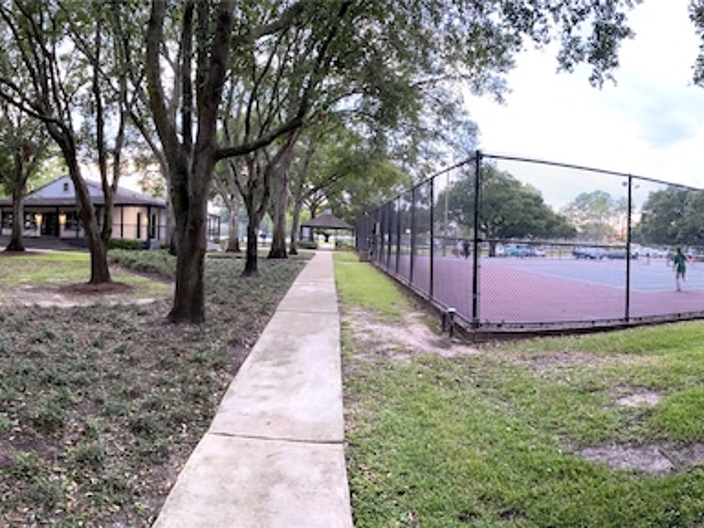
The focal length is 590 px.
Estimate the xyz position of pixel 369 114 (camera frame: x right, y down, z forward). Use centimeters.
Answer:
(35, -300, 1182)

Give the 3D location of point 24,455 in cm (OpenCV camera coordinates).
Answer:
(-194, 114, 349)

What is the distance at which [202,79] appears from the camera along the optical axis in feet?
28.9

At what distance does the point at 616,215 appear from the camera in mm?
8775

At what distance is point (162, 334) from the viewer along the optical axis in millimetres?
7723

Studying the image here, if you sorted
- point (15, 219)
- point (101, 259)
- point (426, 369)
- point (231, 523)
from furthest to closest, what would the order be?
1. point (15, 219)
2. point (101, 259)
3. point (426, 369)
4. point (231, 523)

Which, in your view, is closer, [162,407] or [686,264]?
[162,407]

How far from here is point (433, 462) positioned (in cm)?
370

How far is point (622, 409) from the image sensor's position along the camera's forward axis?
15.3 feet

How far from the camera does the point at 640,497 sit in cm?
322

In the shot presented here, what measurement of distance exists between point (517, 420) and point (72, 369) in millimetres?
4061

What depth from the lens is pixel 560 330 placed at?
26.0 ft

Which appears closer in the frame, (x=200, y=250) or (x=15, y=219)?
(x=200, y=250)

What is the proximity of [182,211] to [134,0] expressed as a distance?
119 inches

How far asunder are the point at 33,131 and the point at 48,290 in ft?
47.3

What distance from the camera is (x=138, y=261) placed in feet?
59.0

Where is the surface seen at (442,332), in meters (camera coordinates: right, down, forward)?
(1.29, 0.98, 8.43)

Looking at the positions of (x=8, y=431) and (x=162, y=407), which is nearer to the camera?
(x=8, y=431)

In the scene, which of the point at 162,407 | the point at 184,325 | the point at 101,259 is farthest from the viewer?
the point at 101,259

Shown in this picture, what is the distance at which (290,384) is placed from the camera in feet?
18.2

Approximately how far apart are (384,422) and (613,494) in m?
1.70

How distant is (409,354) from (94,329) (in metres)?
4.22

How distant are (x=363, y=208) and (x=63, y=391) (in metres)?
50.0
